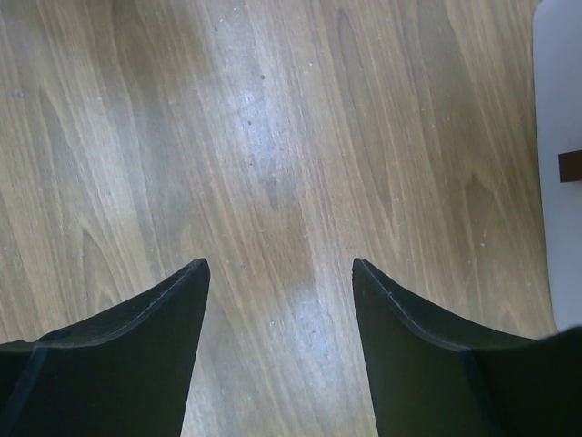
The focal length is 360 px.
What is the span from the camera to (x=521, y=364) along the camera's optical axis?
0.04 metres

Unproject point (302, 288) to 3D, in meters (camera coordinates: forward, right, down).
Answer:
(0.256, 0.006, 0.048)

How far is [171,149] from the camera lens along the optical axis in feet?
0.81

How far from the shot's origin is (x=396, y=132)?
0.860ft

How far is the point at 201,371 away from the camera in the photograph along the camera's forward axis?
0.820 ft

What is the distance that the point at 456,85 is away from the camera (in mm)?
267

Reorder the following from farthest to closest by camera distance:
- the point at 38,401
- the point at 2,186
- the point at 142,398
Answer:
the point at 2,186
the point at 142,398
the point at 38,401

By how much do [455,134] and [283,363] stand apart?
21.1 cm

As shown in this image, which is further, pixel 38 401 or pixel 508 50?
pixel 508 50

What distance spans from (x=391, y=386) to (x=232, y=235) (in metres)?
0.18

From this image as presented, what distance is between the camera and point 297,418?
257 millimetres

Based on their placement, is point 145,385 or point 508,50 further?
point 508,50

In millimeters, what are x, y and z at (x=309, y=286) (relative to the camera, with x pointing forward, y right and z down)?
(257, 12, 47)

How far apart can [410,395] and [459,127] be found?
24.0 centimetres

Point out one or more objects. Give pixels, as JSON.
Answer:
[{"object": "brown handle", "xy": [570, 166]}]

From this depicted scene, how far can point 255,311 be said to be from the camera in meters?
0.25

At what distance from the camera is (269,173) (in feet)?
0.83

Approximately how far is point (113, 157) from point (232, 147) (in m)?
0.08
